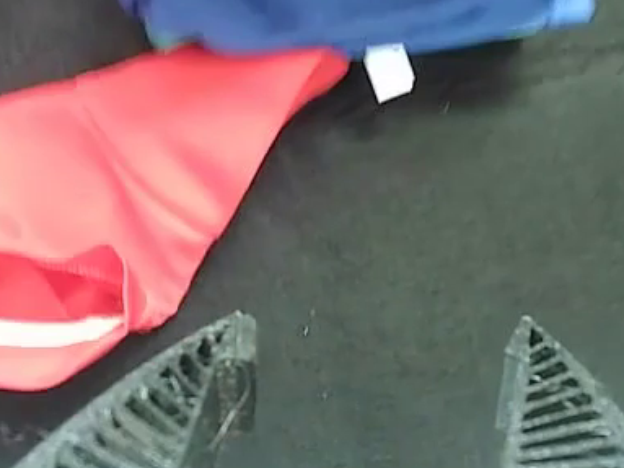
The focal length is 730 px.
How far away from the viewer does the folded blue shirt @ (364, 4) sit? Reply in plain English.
About 26.5cm.
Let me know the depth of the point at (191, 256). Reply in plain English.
The point at (191, 256) sits about 28.3cm away.
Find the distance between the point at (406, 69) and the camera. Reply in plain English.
Somewhere near 30.6cm.
